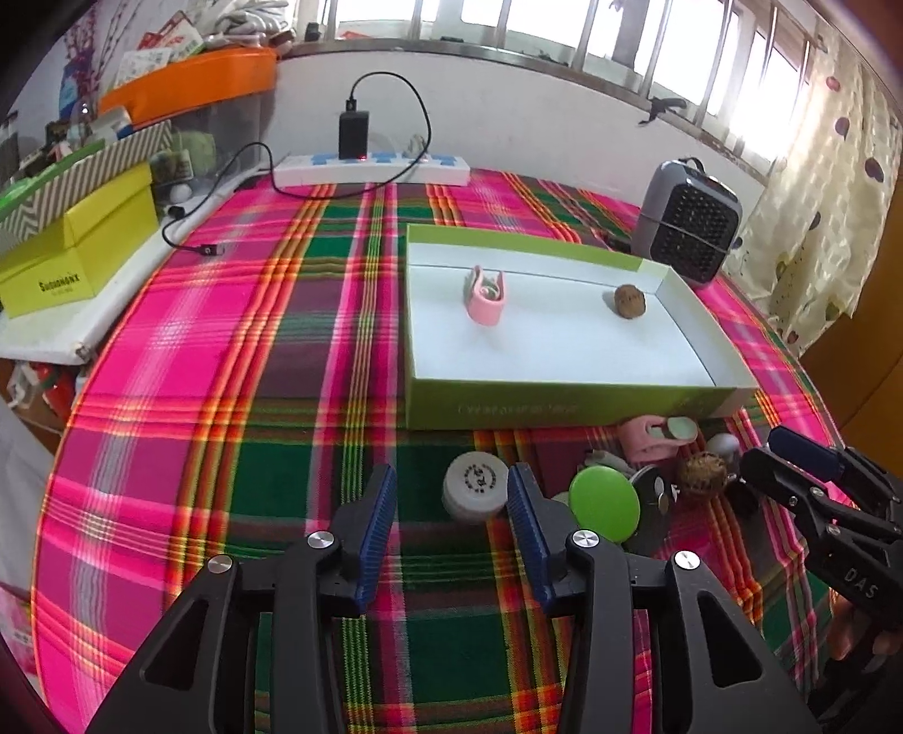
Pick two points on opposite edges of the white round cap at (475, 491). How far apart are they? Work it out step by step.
True span: about 2.9 cm
Endpoints: (475, 451), (475, 523)
Apparent span = 523 - 451 = 72 px
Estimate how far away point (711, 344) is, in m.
0.220
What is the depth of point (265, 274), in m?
0.224
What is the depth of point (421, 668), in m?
0.095
